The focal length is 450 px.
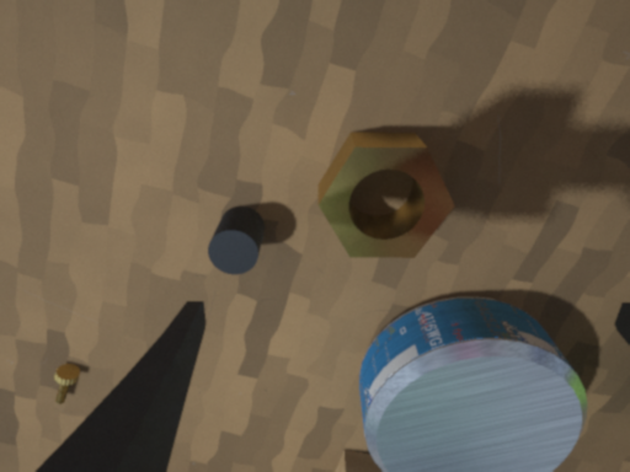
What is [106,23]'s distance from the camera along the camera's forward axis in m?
0.143

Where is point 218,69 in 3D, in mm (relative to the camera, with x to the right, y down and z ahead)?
(-32, -55, 148)

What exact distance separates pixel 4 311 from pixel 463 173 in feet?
0.637

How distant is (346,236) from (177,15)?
0.289 ft

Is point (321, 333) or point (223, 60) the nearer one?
point (223, 60)

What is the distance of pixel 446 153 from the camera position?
0.160m

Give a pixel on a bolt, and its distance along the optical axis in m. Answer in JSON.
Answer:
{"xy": [65, 377], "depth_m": 0.196}

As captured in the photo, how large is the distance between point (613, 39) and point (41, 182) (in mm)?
201

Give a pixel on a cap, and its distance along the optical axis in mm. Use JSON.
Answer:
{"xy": [236, 241], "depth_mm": 152}

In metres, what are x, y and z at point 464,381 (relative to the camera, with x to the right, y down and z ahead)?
(0.053, 0.052, 0.160)

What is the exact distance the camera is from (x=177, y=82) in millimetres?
150

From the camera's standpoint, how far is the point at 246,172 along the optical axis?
0.537 feet

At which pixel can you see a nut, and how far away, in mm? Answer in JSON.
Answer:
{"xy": [398, 224], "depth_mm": 160}

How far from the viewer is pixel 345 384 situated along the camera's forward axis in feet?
0.681

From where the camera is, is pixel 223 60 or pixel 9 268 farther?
pixel 9 268

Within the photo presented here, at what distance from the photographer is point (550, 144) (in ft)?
0.521

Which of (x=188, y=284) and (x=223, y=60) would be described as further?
(x=188, y=284)

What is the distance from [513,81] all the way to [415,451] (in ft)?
0.460

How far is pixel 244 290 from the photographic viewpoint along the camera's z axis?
0.609 feet

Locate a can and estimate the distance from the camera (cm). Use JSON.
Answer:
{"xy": [469, 391], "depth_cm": 16.2}

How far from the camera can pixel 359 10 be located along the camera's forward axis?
0.461 feet
